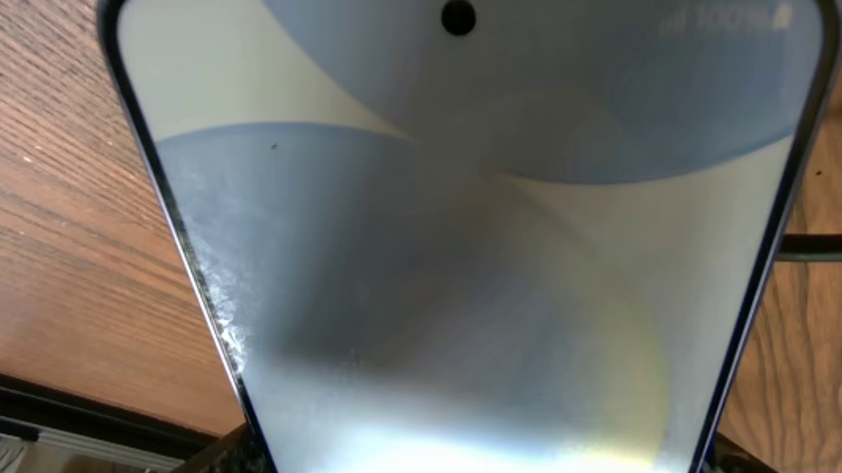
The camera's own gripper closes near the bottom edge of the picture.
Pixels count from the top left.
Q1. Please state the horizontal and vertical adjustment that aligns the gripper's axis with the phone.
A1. Left 0.1 centimetres and up 5.7 centimetres.

